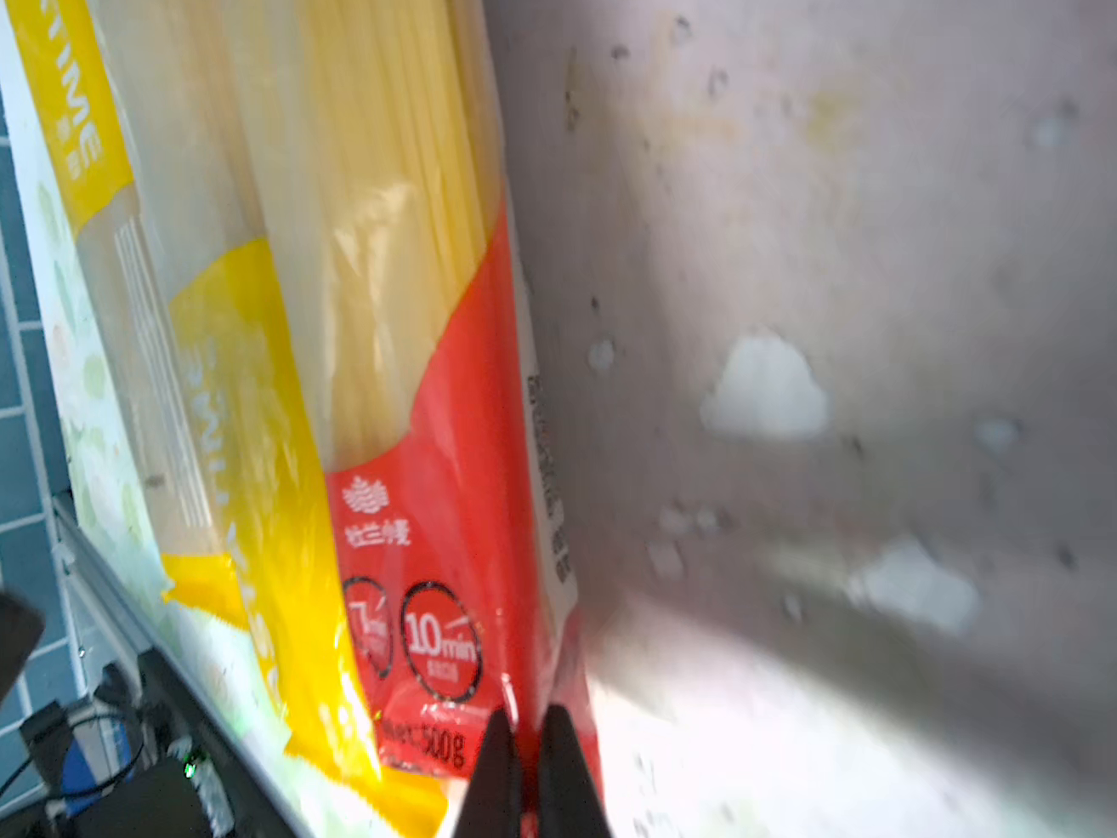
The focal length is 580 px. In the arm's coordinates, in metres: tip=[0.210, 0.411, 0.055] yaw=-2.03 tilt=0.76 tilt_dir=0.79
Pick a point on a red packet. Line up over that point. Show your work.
Red packet: pixel (443, 440)
Where the gripper would land: (638, 624)
Offset right in the image ~ -0.015 m
Offset up in the image ~ 0.045 m
Image right, in the arm's axes = (cos(yaw), sin(yaw)) = (cos(-2.03), sin(-2.03)) = (-0.443, -0.896)
Image up, in the arm's axes = (-sin(yaw), cos(yaw)) = (0.896, -0.443)
Move = offset right * image right + offset up * image up = -0.015 * (-0.443, -0.896) + 0.045 * (0.896, -0.443) = (0.047, -0.006) m
New position = tip + move = (0.210, 0.411) + (0.047, -0.006) = (0.257, 0.405) m
Length of the move = sqrt(0.047**2 + (-0.006)**2) = 0.047 m
Lined up before the move (within 0.02 m)? 0.047 >= 0.02, so no
